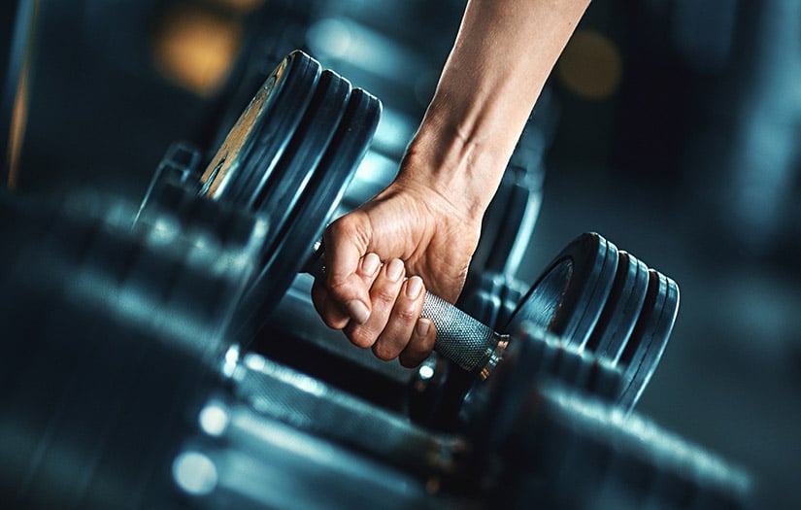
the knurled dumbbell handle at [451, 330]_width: 2.9 cm
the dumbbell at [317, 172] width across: 14.2 cm
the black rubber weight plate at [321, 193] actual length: 14.2 cm
